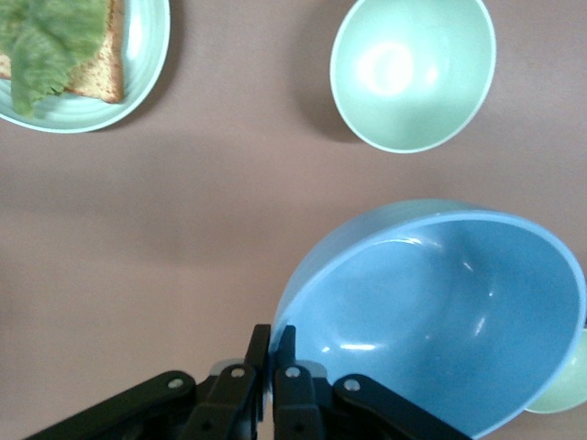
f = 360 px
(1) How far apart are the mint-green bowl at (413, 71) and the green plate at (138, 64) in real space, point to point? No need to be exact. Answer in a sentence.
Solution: The distance of the mint-green bowl at (413, 71) from the green plate at (138, 64) is about 0.25 m.
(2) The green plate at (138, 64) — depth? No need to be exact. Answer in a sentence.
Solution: Measured from the camera, the green plate at (138, 64) is 0.30 m away.
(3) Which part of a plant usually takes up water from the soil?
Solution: The roots
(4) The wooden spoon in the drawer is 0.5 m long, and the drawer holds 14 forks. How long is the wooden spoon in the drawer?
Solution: The wooden spoon is 0.5 m long.
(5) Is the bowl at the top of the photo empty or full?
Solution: The bowl at the top is empty.
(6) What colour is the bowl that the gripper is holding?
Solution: Light blue
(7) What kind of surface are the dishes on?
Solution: A plain brownish-grey surface
